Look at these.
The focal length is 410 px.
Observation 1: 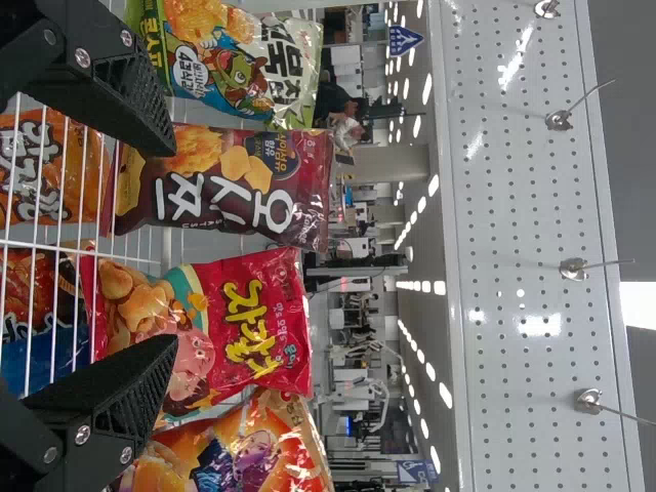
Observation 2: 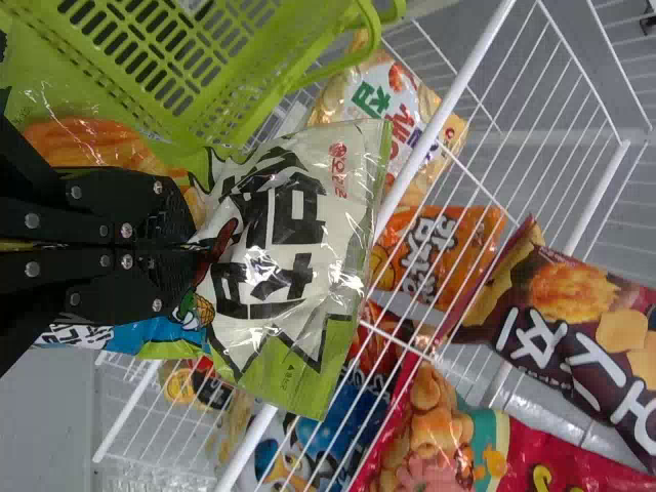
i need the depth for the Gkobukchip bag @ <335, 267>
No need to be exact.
around 19 centimetres
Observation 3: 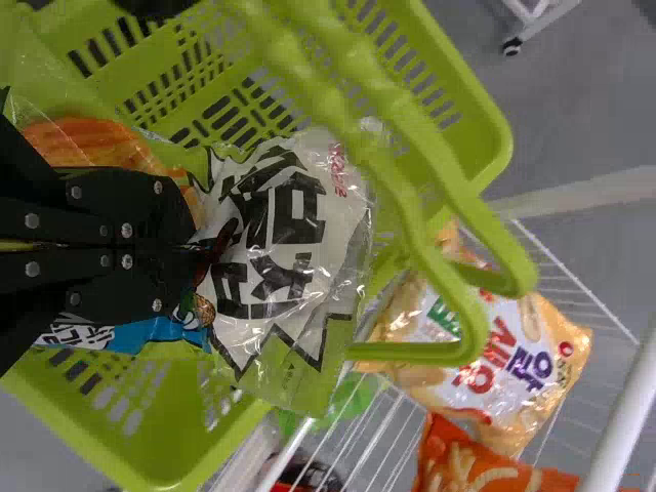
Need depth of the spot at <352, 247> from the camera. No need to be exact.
around 20 centimetres
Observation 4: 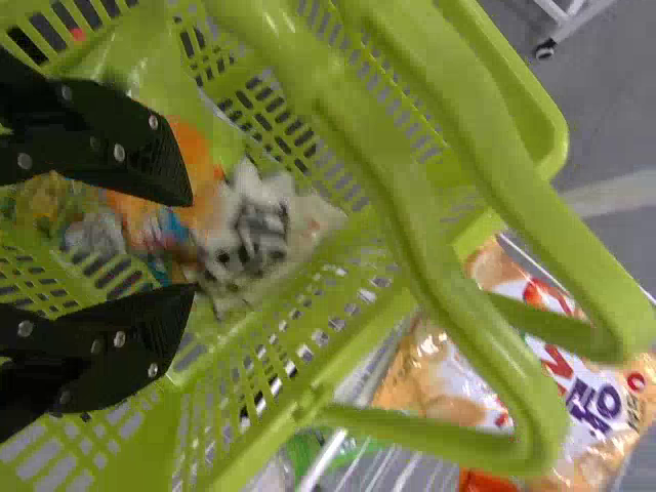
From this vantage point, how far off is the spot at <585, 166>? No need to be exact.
around 126 centimetres
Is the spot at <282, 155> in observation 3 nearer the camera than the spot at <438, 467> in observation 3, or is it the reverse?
the spot at <282, 155> in observation 3
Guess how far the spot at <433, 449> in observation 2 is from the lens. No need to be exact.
around 34 centimetres
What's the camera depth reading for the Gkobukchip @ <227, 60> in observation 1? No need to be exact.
around 45 centimetres
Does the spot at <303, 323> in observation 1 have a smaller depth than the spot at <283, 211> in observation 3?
no
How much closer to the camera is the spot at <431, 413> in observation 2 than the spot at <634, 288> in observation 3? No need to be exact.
106 centimetres
